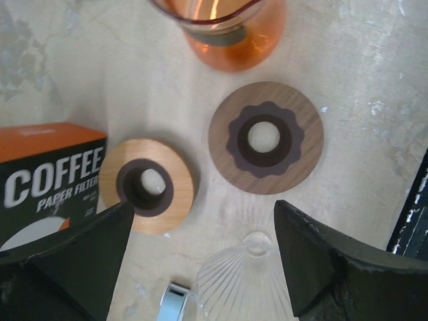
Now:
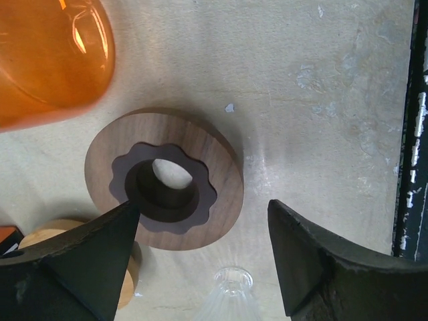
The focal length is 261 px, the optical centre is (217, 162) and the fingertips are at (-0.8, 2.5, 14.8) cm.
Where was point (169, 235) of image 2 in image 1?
[248, 176]
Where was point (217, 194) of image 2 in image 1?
[300, 156]
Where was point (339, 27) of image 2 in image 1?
[407, 88]
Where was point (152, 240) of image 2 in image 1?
[233, 176]
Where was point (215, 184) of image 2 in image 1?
[303, 148]
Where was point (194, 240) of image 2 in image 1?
[264, 187]
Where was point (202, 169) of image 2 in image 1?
[301, 135]
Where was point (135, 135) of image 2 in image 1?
[270, 96]
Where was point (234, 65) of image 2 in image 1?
[339, 85]
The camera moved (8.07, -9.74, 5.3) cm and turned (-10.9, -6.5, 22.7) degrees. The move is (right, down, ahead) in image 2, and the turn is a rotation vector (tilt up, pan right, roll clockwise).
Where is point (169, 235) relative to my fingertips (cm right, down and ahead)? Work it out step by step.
Same point in image 1: (248, 176)
Lens distortion: small
Without the rotation = (248, 176) rotated by (10.9, 6.5, -22.7) degrees = (272, 108)
Shift in y = 108 - 235 = -127 px
Pixels from centre = 108 - 162 = -54 px
Depth = (focal length × move down - pixels from centre × move ahead) / shift = (261 × (-9.74) - (-54) × 5.3) / (-127) = (-2542.14 - (-286.2)) / (-127) = -2255.94 / (-127) = 17.8 cm
Right of the camera = (x - centre x) × depth / focal length = (169 - 217) × 17.8 / 261 = -3.3 cm
Down from the camera = (y - centre y) × depth / focal length = (235 - 162) × 17.8 / 261 = 5.0 cm
From the fingertips = (right, down, depth) - fingertips = (-3.3, 5.0, 17.8) - (-0.8, 2.5, 14.8) = (-2.5, 2.5, 3.0) cm
Between the fingers? no
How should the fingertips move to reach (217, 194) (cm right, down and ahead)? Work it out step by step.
Same point in image 1: (300, 156)
Lens distortion: small
Without the rotation = (300, 156) rotated by (10.9, 6.5, -22.7) degrees = (317, 65)
Shift in y = 65 - 194 = -129 px
Pixels from centre = 65 - 162 = -97 px
Depth = (focal length × move down - pixels from centre × move ahead) / shift = (261 × (-9.74) - (-97) × 5.3) / (-129) = (-2542.14 - (-514.1)) / (-129) = -2028.04 / (-129) = 15.7 cm
Right of the camera = (x - centre x) × depth / focal length = (217 - 217) × 15.7 / 261 = 0.0 cm
Down from the camera = (y - centre y) × depth / focal length = (194 - 162) × 15.7 / 261 = 1.9 cm
From the fingertips = (right, down, depth) - fingertips = (0.0, 1.9, 15.7) - (-0.8, 2.5, 14.8) = (0.8, -0.6, 0.9) cm
Between the fingers? maybe
